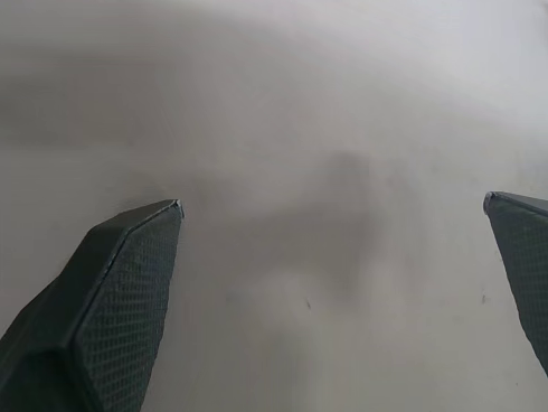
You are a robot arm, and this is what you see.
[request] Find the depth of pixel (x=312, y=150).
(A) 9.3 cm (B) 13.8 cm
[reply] B
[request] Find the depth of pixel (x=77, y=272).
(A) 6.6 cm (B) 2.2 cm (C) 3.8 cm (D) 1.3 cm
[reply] A
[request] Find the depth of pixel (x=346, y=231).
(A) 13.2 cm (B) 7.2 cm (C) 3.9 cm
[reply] A
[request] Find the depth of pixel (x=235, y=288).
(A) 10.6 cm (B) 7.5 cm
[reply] A
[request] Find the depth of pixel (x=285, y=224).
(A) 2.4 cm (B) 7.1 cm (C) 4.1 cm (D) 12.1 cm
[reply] D
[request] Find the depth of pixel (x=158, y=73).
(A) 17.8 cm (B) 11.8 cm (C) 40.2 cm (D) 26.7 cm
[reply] B
